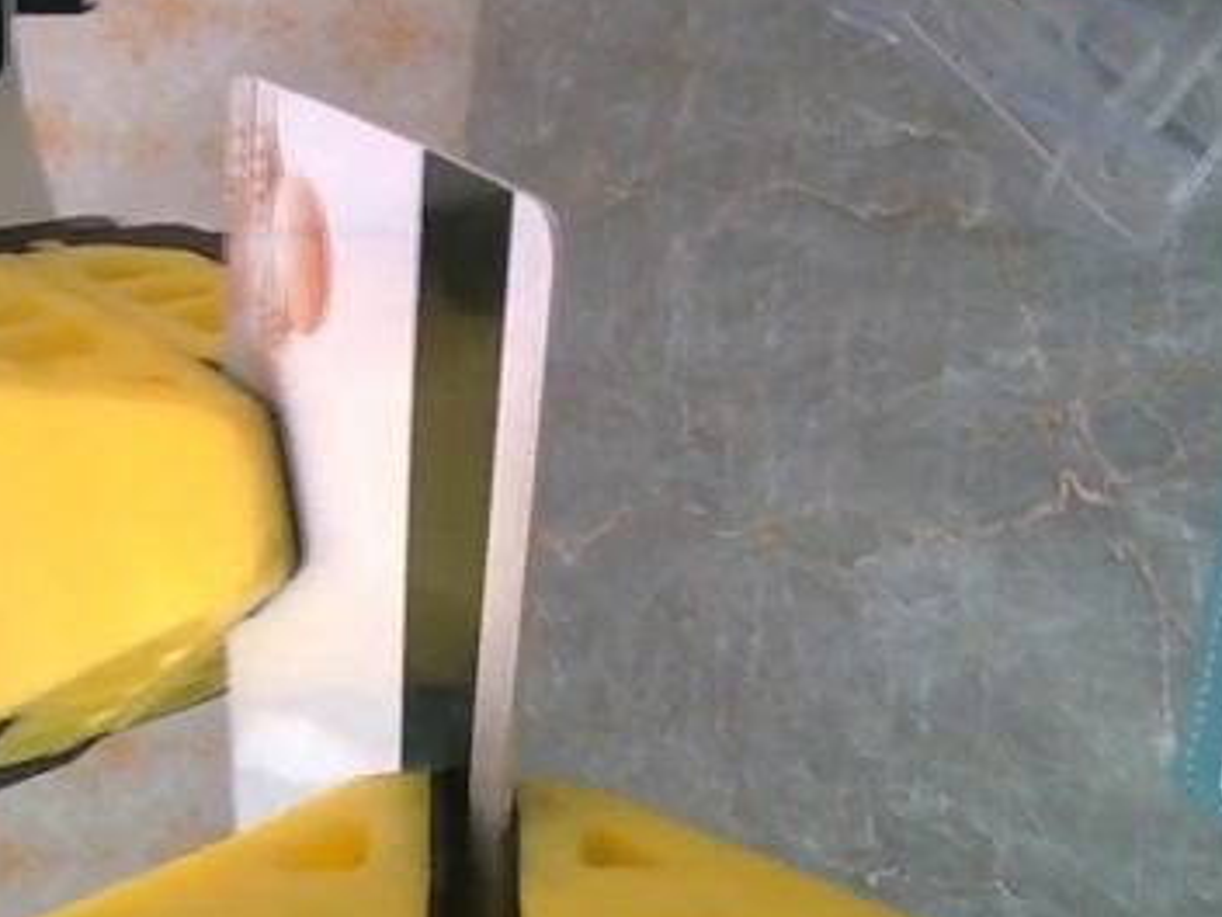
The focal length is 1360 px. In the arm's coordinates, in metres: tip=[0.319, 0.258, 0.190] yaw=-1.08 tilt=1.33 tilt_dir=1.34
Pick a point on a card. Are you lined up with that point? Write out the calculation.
Card: pixel (400, 415)
Going straight down, the gripper lands: right of the picture
Offset right in the picture ≈ 0.005 m (measured parallel to the ground, though from here the point appears left of the landing spot)
Offset up in the picture ≈ 0.028 m
Picture right, in the arm's axes = (cos(yaw), sin(yaw)) = (cos(-1.08), sin(-1.08)) = (0.471, -0.882)
Picture up, in the arm's axes = (-sin(yaw), cos(yaw)) = (0.882, 0.471)
Move = offset right × picture right + offset up × picture up = 0.005 × (0.471, -0.882) + 0.028 × (0.882, 0.471) = (0.027, 0.009) m
Target = tip + move = (0.319, 0.258) + (0.027, 0.009) = (0.346, 0.267) m
Distance to move = √(0.027² + 0.009²) = 0.028 m
Lined up (within 0.02 m)? 0.028 ≥ 0.02, so no
